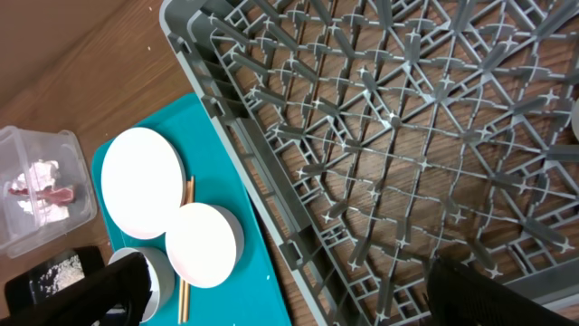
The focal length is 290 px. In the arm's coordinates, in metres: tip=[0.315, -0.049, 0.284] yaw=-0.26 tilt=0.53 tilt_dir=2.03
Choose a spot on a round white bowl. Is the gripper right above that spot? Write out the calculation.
Round white bowl: at (204, 236)
Spot straight below the gripper: (365, 189)
Gap right in the image ≈ -0.243 m
Gap up in the image ≈ -0.091 m
Image right, in the arm's axes = (cos(yaw), sin(yaw)) = (cos(-0.26), sin(-0.26)) = (0.966, -0.257)
Image up, in the arm's axes = (-sin(yaw), cos(yaw)) = (0.257, 0.966)
Move = gap right × image right + gap up × image up = -0.243 × (0.966, -0.257) + (-0.091) × (0.257, 0.966) = (-0.258, -0.025) m
Target = tip + move = (0.315, -0.049) + (-0.258, -0.025) = (0.057, -0.074) m
Length of the move = √((-0.258)² + (-0.025)²) = 0.259 m
Lined up (within 0.02 m)? 0.259 ≥ 0.02, so no
